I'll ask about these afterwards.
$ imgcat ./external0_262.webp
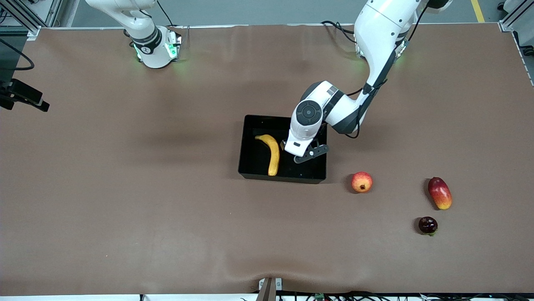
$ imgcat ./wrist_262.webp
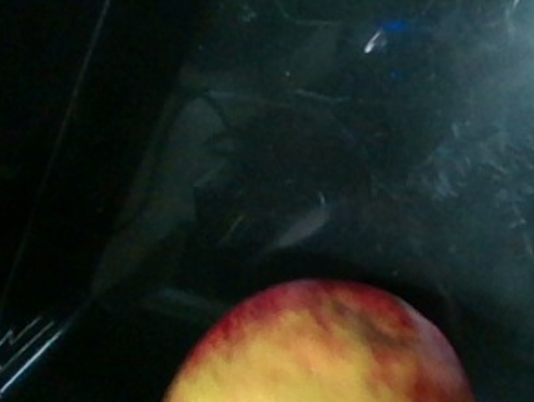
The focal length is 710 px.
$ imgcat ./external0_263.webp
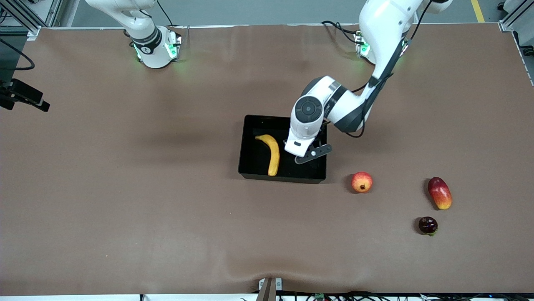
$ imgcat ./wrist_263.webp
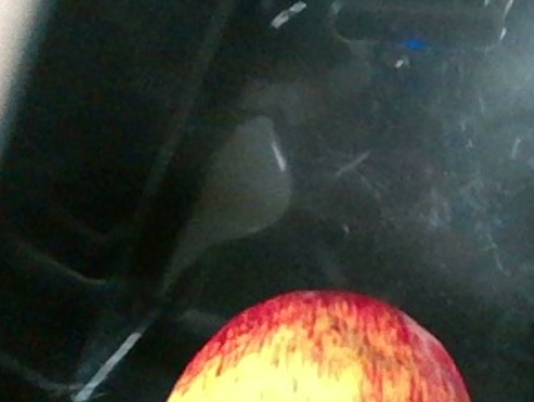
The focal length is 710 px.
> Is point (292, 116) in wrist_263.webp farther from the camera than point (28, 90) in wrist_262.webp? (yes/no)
Yes.
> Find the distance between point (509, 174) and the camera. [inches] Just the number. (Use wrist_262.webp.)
7
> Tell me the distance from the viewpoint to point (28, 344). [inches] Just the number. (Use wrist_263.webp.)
9
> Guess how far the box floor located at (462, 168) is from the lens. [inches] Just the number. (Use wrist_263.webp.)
9
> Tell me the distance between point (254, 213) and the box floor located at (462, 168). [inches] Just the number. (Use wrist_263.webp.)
3
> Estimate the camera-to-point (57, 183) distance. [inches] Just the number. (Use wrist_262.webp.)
8
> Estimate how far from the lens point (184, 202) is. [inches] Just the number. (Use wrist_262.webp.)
7
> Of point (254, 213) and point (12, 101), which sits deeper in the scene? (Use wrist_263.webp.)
point (254, 213)
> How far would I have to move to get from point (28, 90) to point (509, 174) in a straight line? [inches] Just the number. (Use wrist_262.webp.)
5
